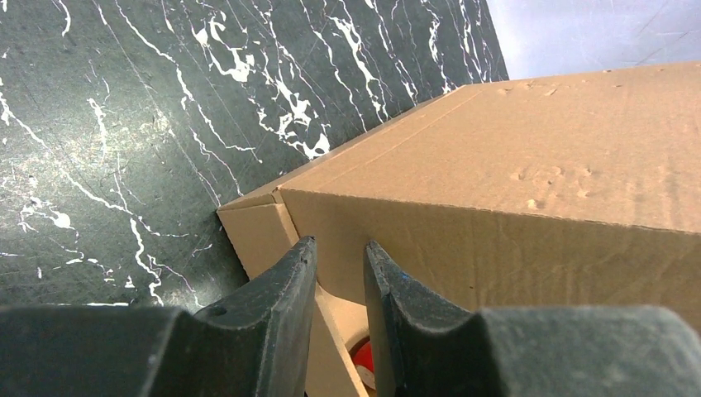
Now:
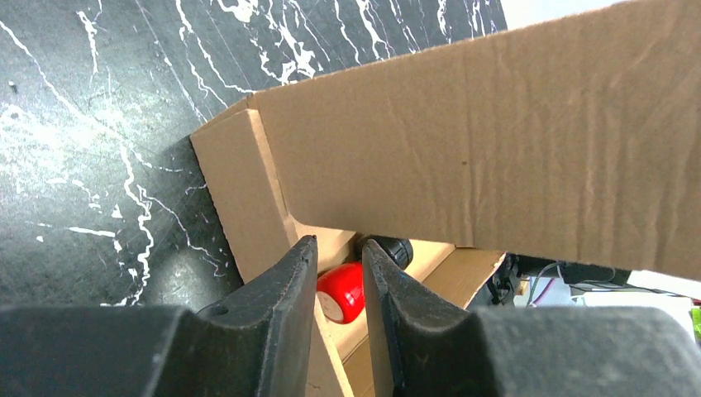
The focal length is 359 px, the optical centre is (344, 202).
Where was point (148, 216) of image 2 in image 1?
[158, 282]
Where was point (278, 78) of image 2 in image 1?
[276, 131]
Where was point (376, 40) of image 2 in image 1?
[369, 79]
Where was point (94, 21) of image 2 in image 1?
[103, 105]
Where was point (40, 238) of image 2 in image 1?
hidden
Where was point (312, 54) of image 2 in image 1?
[308, 102]
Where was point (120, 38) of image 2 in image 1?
[127, 118]
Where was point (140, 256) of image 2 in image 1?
hidden
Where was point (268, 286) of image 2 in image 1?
on the gripper
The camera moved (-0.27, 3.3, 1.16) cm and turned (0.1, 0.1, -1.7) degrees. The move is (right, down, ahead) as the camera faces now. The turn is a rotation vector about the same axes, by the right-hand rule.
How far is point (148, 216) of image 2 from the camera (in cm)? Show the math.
In image 1: (158, 282)
Lens distortion: small
Without the rotation = (158, 282) rotated by (-0.1, -0.1, 1.7) degrees = (155, 277)
Shift in y = 277 − 216 = 61 px
Pixels from centre = 277 − 202 = 75 px
Depth = (focal length × move down − pixels from centre × move ahead) / shift = (359 × 3.3 − 75 × 1.16) / 61 = (1184.7 − 87) / 61 = 1097.7 / 61 = 18.0 cm
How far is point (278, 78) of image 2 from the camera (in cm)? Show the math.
In image 1: (276, 131)
Lens distortion: small
Without the rotation = (276, 131) rotated by (-0.1, -0.1, 1.7) degrees = (278, 130)
Shift in y = 130 − 78 = 52 px
Pixels from centre = 130 − 202 = -72 px
Depth = (focal length × move down − pixels from centre × move ahead) / shift = (359 × 3.3 − (-72) × 1.16) / 52 = (1184.7 − (-83.52)) / 52 = 1268.22 / 52 = 24.4 cm
